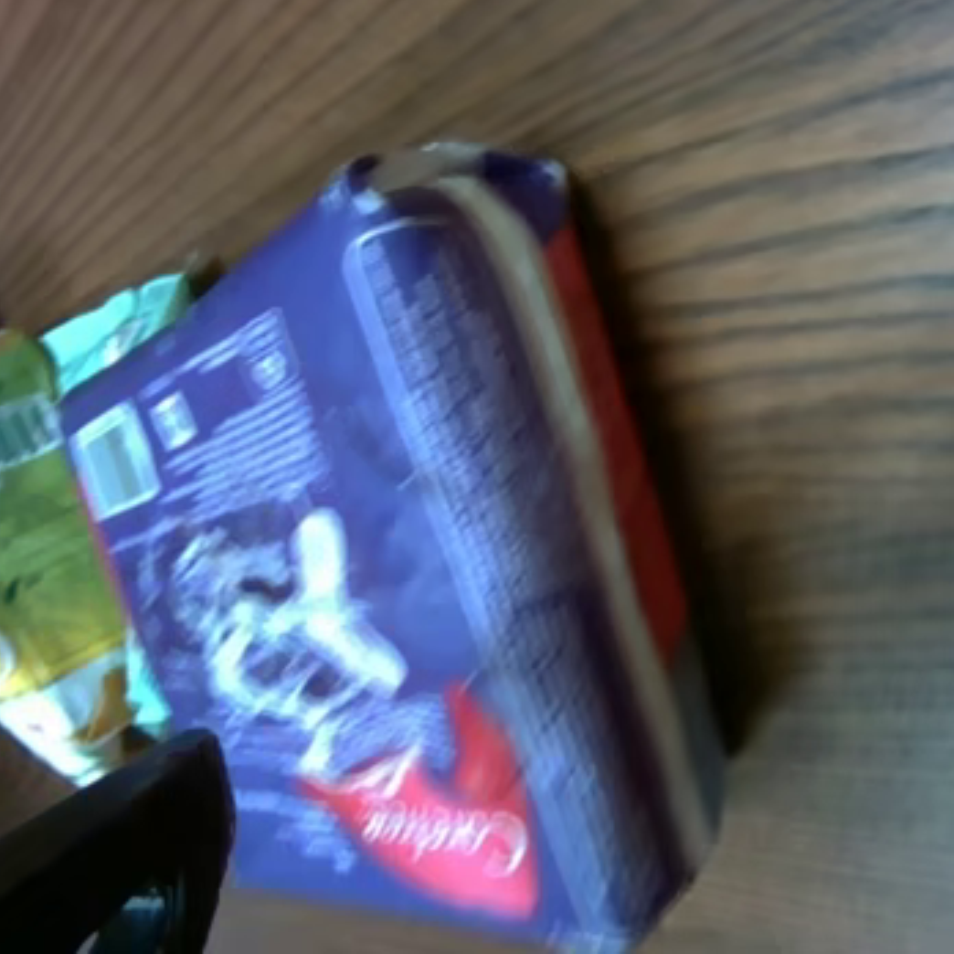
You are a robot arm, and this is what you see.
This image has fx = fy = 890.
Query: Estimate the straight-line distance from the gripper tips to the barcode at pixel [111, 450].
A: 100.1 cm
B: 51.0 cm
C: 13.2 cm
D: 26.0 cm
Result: C
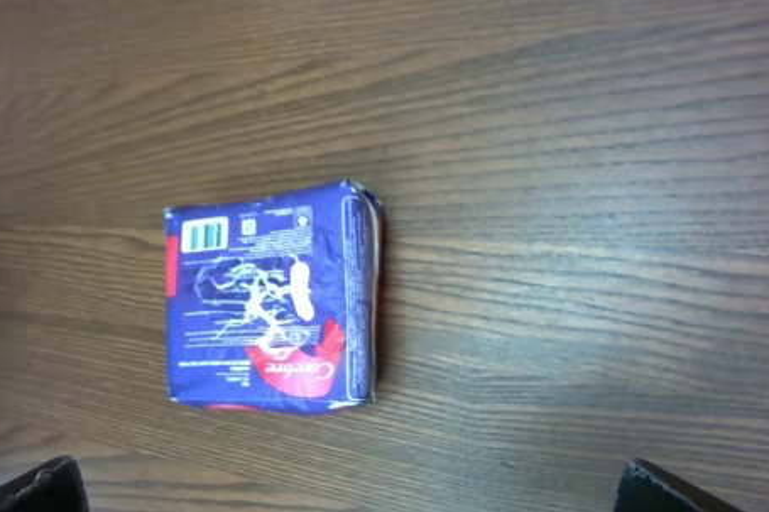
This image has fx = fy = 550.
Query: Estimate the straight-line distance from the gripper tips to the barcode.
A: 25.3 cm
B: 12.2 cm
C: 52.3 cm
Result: A
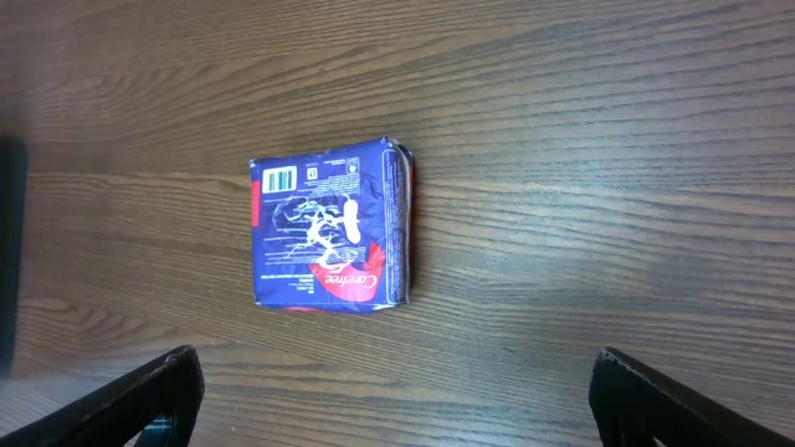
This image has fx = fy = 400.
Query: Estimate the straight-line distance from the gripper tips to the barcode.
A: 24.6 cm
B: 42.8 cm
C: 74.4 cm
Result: A
